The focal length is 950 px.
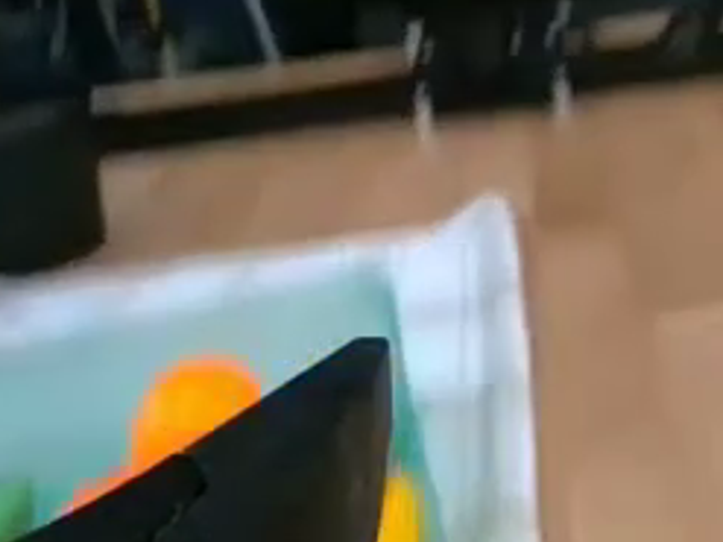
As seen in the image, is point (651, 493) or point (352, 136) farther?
point (352, 136)

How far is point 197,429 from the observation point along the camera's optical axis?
373 mm

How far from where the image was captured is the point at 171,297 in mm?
558

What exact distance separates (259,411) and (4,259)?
57.5 centimetres

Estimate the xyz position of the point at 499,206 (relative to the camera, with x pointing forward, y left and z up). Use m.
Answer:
(0.533, -0.080, 0.037)

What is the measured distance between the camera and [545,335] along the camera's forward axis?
45.9cm

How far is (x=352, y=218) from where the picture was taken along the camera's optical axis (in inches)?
24.19

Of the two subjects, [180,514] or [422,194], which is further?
[422,194]

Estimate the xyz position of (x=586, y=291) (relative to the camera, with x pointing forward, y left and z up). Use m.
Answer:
(0.484, -0.118, -0.011)

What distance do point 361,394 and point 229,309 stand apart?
13.25 inches

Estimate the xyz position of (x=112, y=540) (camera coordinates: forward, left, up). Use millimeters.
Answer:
(66, 16, -18)

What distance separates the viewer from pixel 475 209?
0.54m

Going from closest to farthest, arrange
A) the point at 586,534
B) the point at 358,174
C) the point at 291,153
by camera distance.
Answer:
the point at 586,534 < the point at 358,174 < the point at 291,153

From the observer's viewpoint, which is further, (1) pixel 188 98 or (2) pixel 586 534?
(1) pixel 188 98

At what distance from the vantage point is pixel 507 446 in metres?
0.38

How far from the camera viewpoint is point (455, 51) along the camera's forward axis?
2.427 ft

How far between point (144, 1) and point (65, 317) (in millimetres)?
2092

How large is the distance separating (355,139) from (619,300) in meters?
0.31

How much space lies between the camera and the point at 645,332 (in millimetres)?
443

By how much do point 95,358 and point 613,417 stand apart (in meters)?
0.22

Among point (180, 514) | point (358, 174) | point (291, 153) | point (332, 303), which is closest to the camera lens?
point (180, 514)

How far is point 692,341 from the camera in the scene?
42.8 cm
